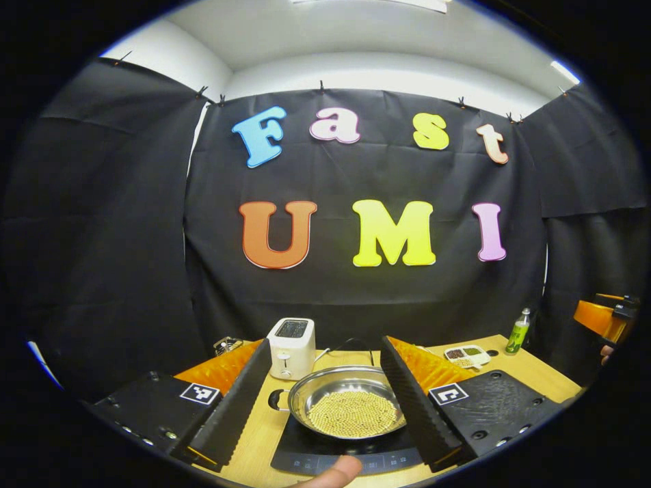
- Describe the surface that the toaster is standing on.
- The toaster is standing on a light wooden table.
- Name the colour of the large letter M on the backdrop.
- The letter M is yellow.
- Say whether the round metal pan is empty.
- No, it isn't empty.
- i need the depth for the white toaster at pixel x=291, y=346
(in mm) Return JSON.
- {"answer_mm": 513}
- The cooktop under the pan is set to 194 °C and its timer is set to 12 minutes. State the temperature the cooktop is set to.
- The cooktop is set to 194 °C.
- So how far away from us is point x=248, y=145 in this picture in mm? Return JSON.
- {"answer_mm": 887}
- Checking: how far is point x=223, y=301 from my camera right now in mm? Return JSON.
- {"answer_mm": 840}
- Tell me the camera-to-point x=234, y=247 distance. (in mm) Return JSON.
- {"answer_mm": 844}
